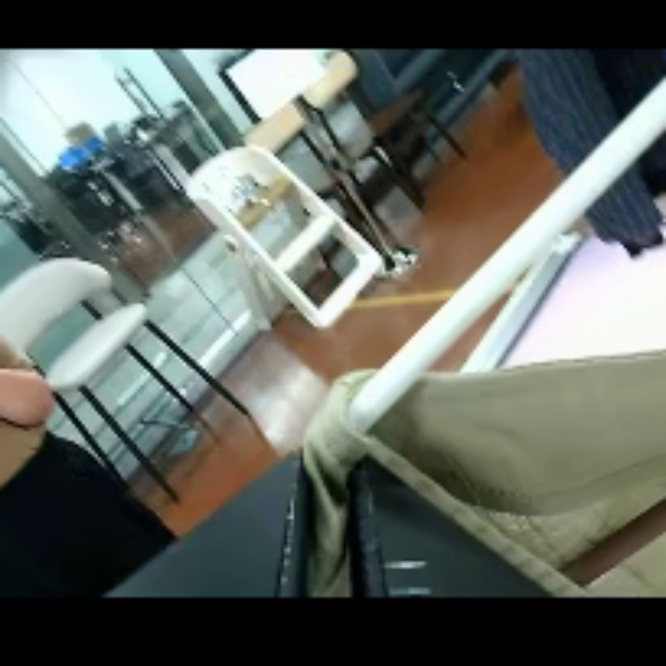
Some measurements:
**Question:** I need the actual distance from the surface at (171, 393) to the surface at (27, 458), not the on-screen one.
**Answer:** 2.49 meters

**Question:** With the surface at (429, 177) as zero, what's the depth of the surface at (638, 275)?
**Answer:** -3.52 meters

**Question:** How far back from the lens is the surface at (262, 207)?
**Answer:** 3.86 meters

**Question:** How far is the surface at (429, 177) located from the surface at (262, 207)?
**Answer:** 1.28 meters

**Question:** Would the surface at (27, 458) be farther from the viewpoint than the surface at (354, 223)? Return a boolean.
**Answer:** False

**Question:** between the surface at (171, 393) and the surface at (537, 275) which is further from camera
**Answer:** The surface at (171, 393)

